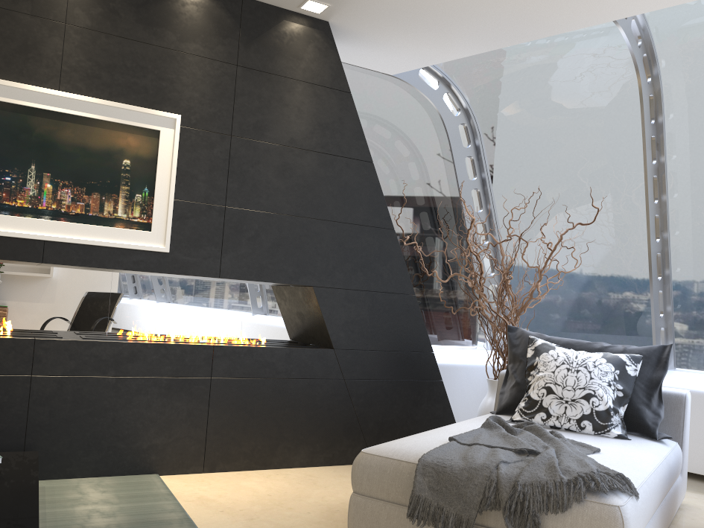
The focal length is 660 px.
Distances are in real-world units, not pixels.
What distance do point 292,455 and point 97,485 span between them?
119 cm

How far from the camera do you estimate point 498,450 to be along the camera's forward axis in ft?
9.19

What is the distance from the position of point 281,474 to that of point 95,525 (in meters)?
1.31

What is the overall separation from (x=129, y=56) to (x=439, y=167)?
2960 mm

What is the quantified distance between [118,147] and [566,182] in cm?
362

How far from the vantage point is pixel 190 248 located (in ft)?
12.8

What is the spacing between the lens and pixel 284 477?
3.94 metres

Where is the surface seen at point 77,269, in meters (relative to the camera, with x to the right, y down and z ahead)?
(-1.64, 0.04, 3.95)

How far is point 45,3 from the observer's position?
3.56 metres

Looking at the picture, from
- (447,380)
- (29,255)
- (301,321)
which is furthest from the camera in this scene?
(447,380)

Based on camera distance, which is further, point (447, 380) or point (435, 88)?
point (435, 88)

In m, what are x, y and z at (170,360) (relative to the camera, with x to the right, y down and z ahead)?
(-1.05, 0.56, 3.83)

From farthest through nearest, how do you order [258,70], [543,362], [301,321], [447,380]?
[447,380] > [301,321] > [258,70] > [543,362]

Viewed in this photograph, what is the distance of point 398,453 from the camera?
2882mm

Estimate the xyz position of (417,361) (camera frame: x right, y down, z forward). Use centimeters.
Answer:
(46, 69, 463)

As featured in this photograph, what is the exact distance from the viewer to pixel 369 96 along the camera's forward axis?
556cm

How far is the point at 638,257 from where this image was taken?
5272 mm

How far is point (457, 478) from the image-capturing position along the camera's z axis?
102 inches

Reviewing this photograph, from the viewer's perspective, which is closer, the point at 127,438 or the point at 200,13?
the point at 127,438

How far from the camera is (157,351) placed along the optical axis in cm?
380

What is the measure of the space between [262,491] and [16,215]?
77.5 inches

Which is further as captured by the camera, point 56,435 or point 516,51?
point 516,51

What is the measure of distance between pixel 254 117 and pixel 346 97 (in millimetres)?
670
